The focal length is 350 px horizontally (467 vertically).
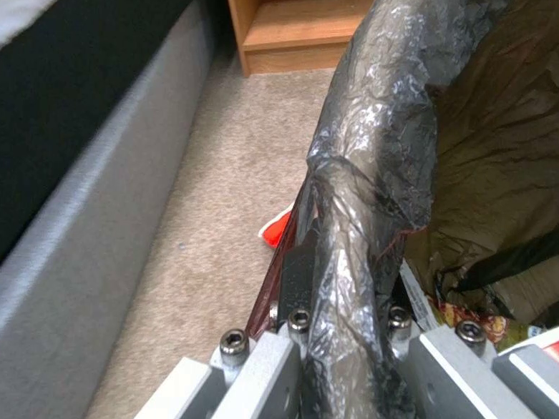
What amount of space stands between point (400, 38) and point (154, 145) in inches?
23.35

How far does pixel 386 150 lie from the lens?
0.124 metres

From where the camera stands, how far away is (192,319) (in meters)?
0.582

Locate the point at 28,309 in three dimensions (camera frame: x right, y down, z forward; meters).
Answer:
(-0.312, 0.094, 0.452)

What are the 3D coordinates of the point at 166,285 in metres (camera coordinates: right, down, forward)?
(-0.197, 0.100, 0.623)

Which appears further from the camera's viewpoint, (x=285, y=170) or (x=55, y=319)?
(x=285, y=170)

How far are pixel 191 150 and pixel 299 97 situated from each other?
271 millimetres

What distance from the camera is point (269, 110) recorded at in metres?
0.837

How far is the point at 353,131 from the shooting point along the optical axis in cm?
12.8

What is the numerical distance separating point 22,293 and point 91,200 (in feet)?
0.390

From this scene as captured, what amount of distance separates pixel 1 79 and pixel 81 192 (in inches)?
5.22

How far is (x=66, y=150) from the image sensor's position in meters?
0.507

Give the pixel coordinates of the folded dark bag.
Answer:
(362,251)

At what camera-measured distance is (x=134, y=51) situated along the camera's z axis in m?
0.592

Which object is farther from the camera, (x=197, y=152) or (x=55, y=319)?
(x=197, y=152)

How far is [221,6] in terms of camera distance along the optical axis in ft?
3.244

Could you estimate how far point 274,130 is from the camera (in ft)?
2.610

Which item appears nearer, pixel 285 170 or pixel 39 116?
pixel 39 116
